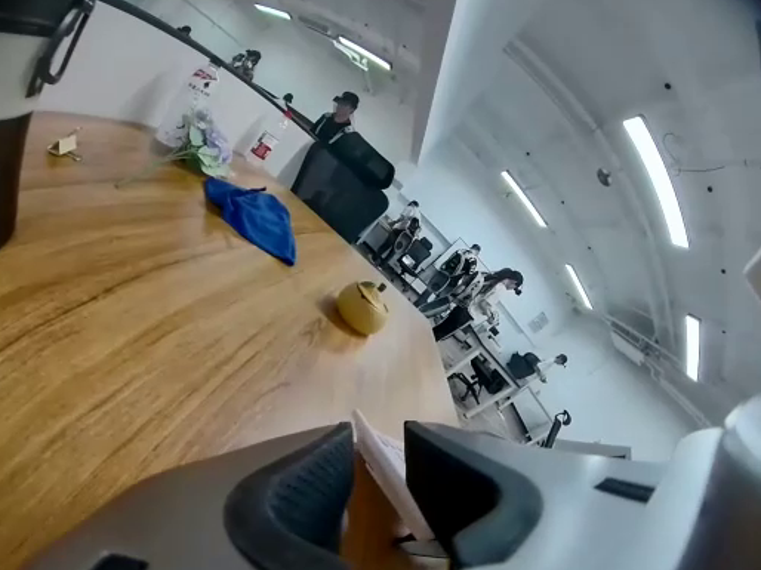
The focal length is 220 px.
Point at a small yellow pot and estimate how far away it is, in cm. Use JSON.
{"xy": [363, 307], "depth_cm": 36.1}
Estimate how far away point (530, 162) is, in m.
2.722
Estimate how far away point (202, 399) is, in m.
0.136
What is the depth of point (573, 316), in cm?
461.4
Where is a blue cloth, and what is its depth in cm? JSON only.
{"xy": [261, 219], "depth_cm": 36.6}
